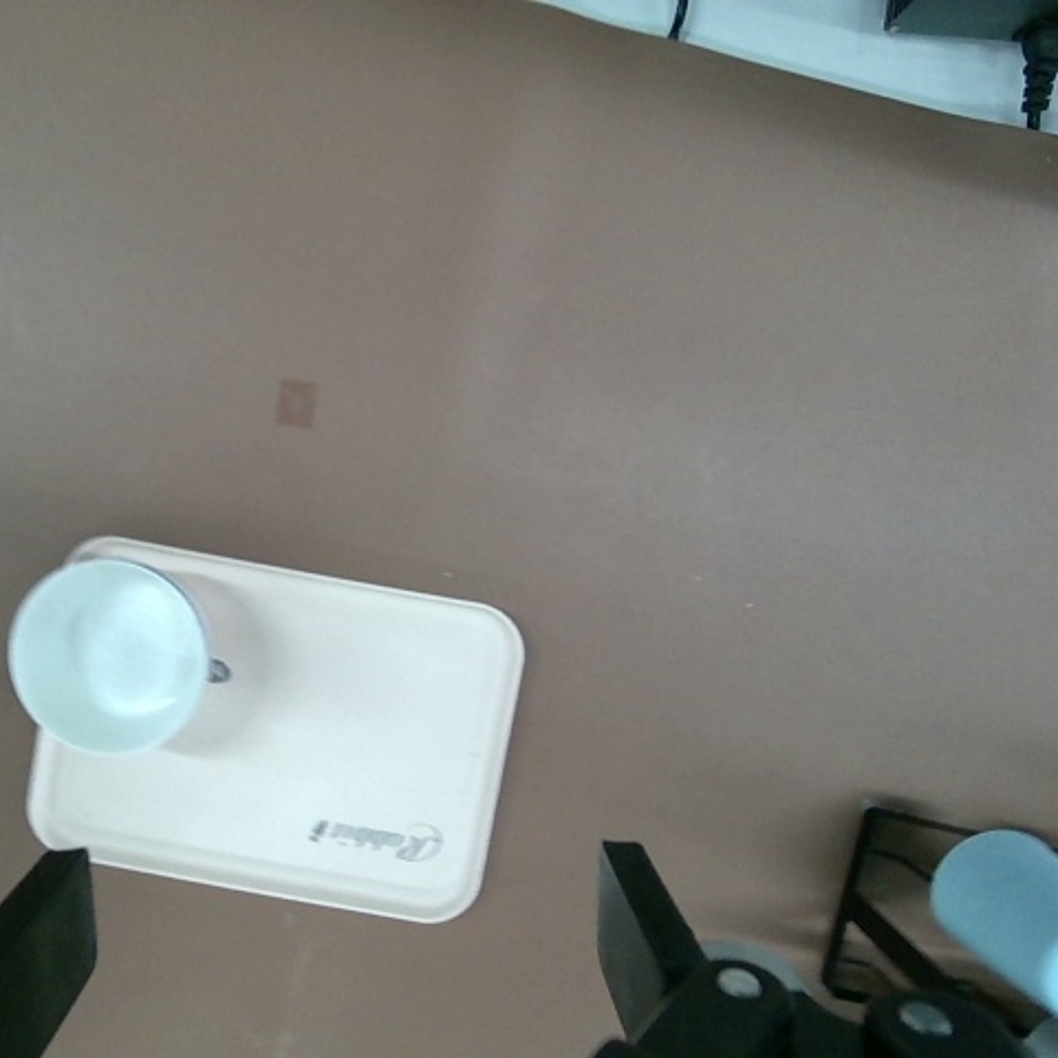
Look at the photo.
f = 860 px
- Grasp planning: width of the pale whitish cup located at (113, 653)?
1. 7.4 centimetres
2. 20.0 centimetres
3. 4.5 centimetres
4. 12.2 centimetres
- 4
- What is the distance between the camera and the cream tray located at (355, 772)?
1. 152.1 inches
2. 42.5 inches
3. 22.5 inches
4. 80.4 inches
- 3
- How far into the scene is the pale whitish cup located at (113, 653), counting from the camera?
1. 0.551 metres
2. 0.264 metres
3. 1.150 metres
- 1
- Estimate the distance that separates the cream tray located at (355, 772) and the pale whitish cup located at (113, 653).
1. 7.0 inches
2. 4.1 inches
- 1
